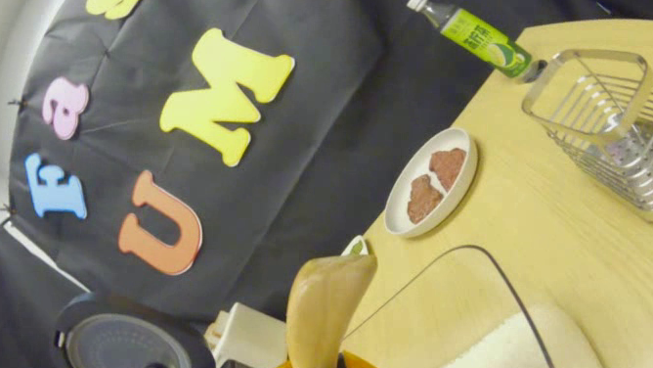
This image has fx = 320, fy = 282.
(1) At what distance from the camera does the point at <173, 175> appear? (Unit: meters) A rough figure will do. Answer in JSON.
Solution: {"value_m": 0.82}
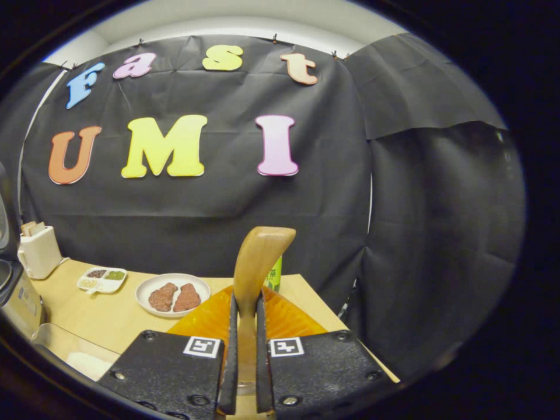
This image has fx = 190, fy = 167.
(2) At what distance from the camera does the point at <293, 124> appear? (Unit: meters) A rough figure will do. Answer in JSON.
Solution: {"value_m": 0.72}
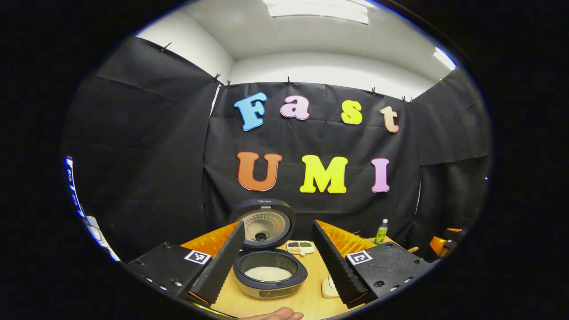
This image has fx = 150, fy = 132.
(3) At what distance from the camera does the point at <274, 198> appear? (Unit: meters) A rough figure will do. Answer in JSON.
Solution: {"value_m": 0.91}
